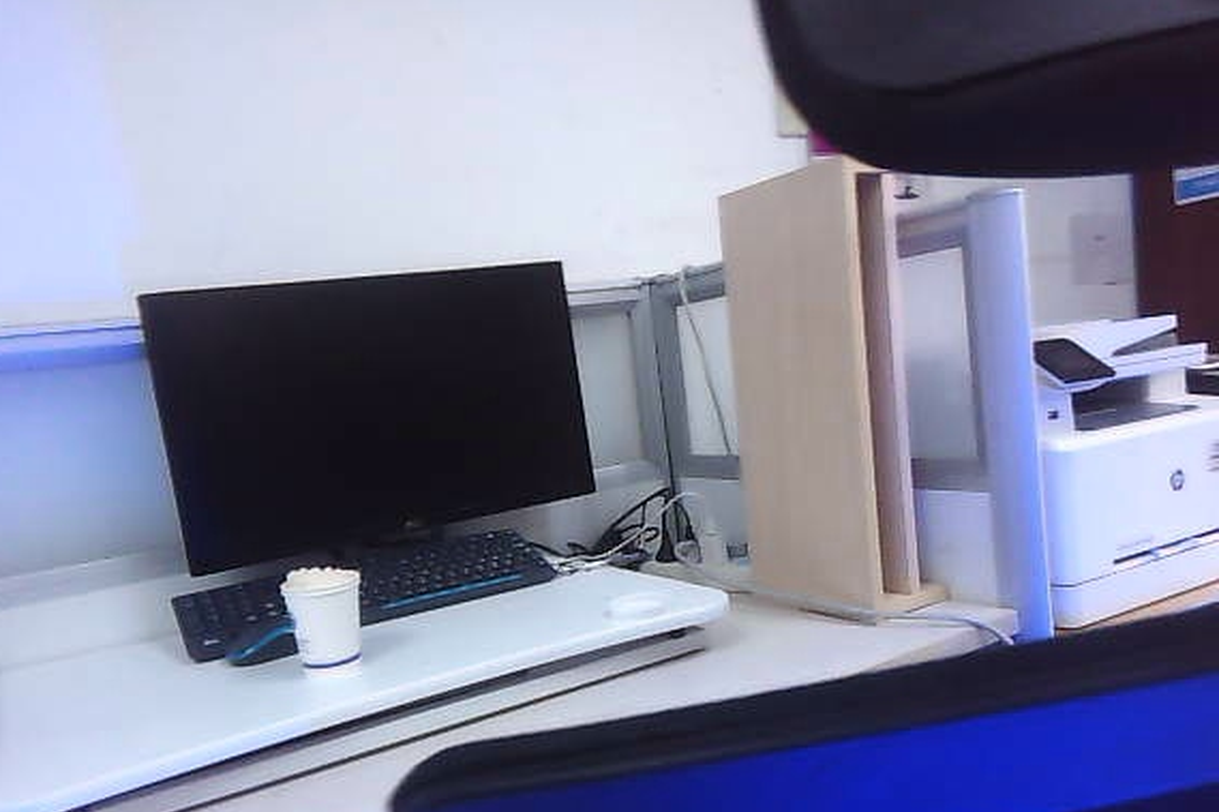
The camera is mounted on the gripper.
what length is the paper cup
Use a full sentence.
Answer: The longest visible dimension of the paper cup is 3.6 inches.
What's the screen's width? Use a full sentence.
Answer: The screen has a width of 12.5 inches.
Determine whether the paper cup is narrower than 1 inch.
Answer: nope
How far from the camera would you say the paper cup is? Use a full sentence.
Answer: Seen from the camera, the paper cup lies at a depth of 35.6 inches.
Tell me how long the screen is, end to end. Use a full sentence.
Answer: The physical length of the screen comes to roughly 21.0 inches.
Who's farther from the camera here, the white board or the white printer? Use a full sentence.
Answer: As for the white board and the white printer, the farther away is the white printer.
